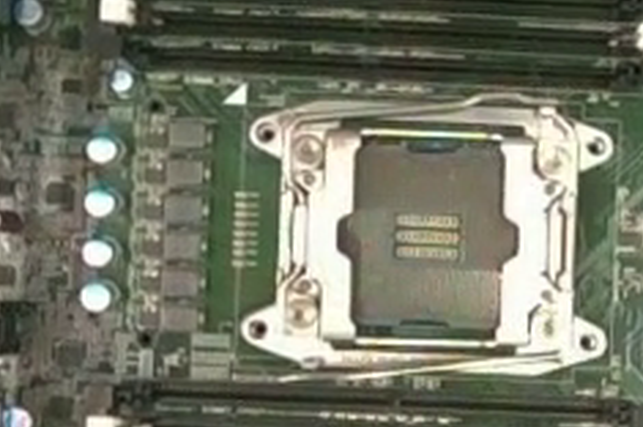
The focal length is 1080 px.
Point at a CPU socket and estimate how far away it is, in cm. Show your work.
Position in the image: (425, 258)
Endpoints: (280, 231), (573, 239)
Apparent size = √((573 − 280)² + (239 − 231)²) = 293 px
Actual size ≈ 8.3 cm
Depth = focal length × actual size / apparent size = 1080 × 8.3 / 293 = 30.6 cm
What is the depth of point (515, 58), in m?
0.310
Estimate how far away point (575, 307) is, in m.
0.310
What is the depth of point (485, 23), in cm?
31.0
